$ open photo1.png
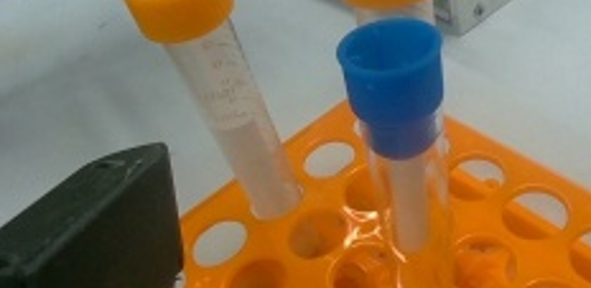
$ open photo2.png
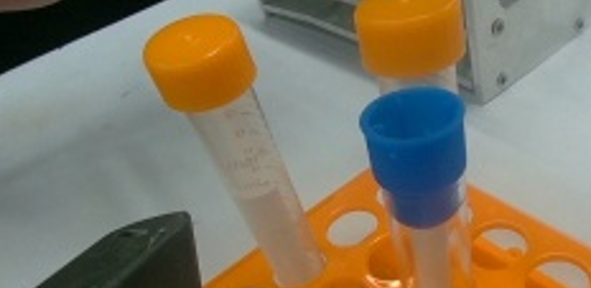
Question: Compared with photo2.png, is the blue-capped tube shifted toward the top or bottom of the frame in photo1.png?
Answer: Top

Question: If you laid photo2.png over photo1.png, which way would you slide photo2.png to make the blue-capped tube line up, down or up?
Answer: Up

